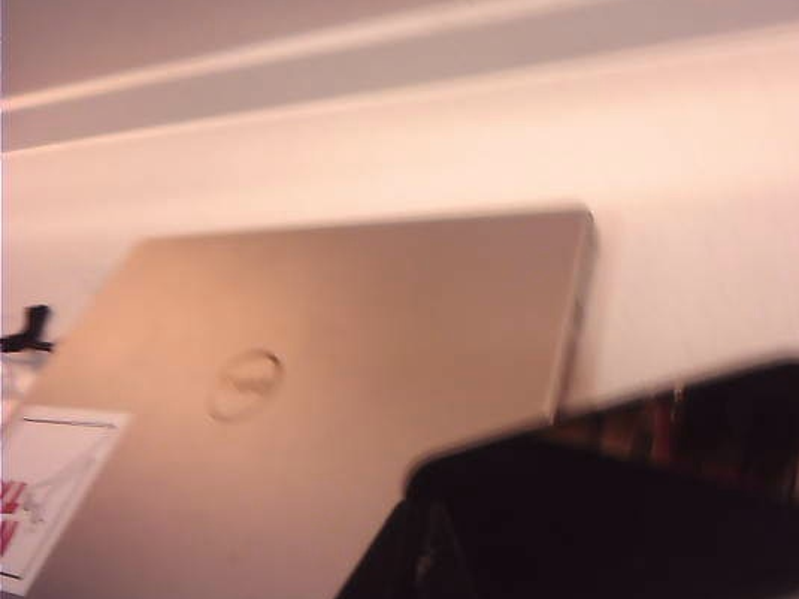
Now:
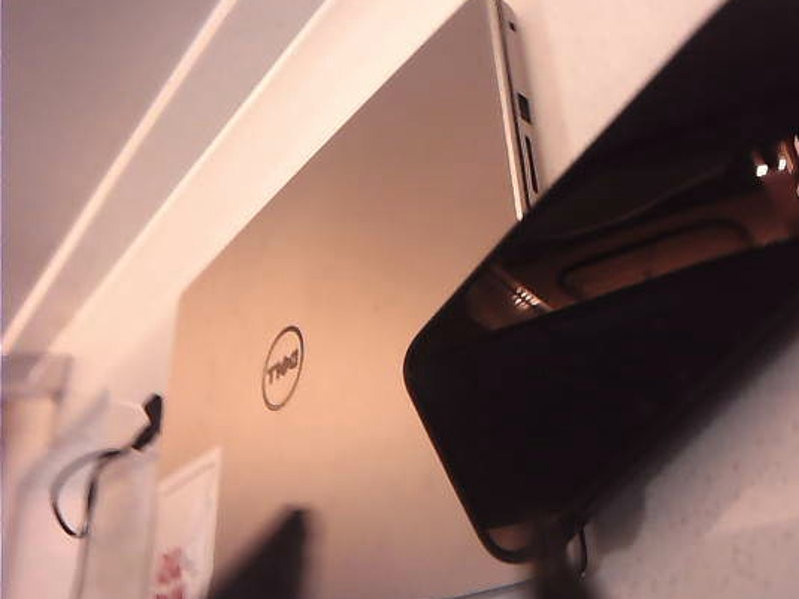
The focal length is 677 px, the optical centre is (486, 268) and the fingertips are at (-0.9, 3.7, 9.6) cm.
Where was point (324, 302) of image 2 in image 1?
[323, 357]
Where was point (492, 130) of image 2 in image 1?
[550, 322]
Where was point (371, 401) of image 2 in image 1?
[337, 474]
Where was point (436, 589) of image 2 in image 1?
out of view
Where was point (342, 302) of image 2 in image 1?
[342, 369]
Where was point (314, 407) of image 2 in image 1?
[268, 443]
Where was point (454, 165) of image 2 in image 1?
[504, 325]
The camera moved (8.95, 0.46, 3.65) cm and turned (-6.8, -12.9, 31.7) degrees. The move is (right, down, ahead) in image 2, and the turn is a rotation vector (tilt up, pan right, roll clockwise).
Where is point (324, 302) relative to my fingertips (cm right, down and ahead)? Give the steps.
Match in image 1: (323, 357)
Lens distortion: small
Without the rotation = (323, 357) rotated by (6.8, 12.9, -31.7) degrees = (519, 308)
Disparity in x = 519 - 324 = 195 px
Pixels from centre = 519 - 486 = 33 px
Depth = (focal length · move right - pixels from centre · move ahead) / disparity = (677 · 8.95 - 33 · 3.65) / 195 = (6059.15 - 120.45) / 195 = 5938.7 / 195 = 30.5 cm
Right of the camera = (x - centre x) · depth / focal length = (324 - 486) · 30.5 / 677 = -7.3 cm
Down from the camera = (y - centre y) · depth / focal length = (302 - 268) · 30.5 / 677 = 1.5 cm
Offset = (right, down, depth) - fingertips = (-7.3, 1.5, 30.5) - (-0.9, 3.7, 9.6) = (-6.4, -2.2, 20.9) cm
Between the fingers? no
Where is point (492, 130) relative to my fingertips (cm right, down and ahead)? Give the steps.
Match in image 1: (550, 322)
Lens distortion: small
Without the rotation = (550, 322) rotated by (6.8, 12.9, -31.7) degrees = (700, 159)
Disparity in x = 700 - 492 = 208 px
Pixels from centre = 700 - 486 = 214 px
Depth = (focal length · move right - pixels from centre · move ahead) / disparity = (677 · 8.95 - 214 · 3.65) / 208 = (6059.15 - 781.1) / 208 = 5278.05 / 208 = 25.4 cm
Right of the camera = (x - centre x) · depth / focal length = (492 - 486) · 25.4 / 677 = 0.2 cm
Down from the camera = (y - centre y) · depth / focal length = (130 - 268) · 25.4 / 677 = -5.2 cm
Offset = (right, down, depth) - fingertips = (0.2, -5.2, 25.4) - (-0.9, 3.7, 9.6) = (1.1, -8.9, 15.8) cm
Between the fingers? no
